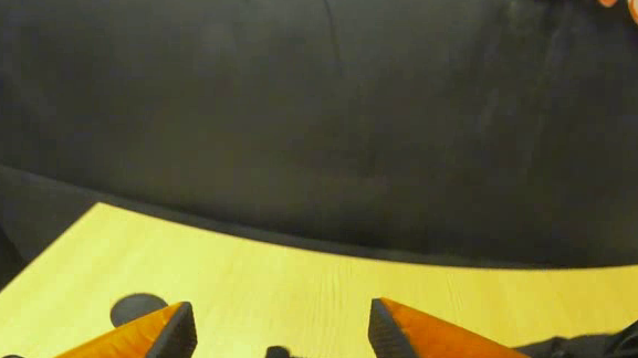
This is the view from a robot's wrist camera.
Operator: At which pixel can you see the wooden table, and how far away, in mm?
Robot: <265, 273>, 284 millimetres
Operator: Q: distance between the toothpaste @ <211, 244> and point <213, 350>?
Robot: I don't see any toothpaste in this image.
